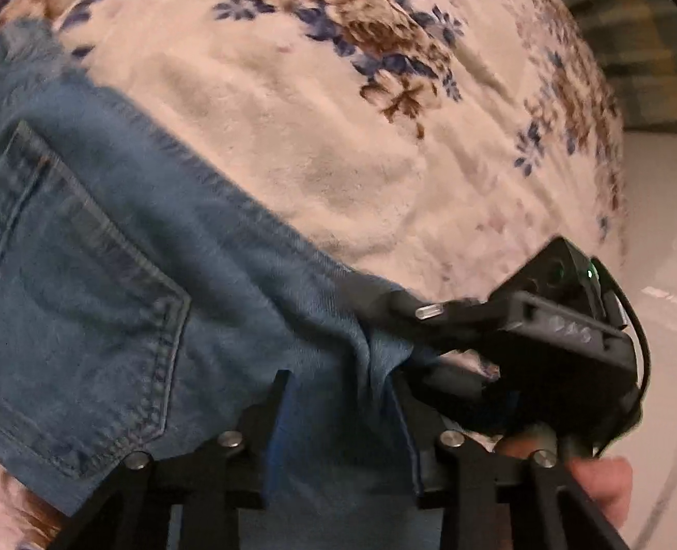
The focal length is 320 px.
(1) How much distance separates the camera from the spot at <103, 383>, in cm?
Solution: 11.6 cm.
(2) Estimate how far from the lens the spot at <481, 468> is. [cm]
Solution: 6.0 cm or so.
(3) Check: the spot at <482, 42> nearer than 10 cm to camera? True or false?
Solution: false
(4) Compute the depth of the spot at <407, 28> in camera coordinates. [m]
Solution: Roughly 0.221 m from the viewpoint.
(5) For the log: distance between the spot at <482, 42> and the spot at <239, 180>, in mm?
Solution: That's roughly 343 mm.
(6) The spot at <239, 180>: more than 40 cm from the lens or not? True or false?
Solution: false
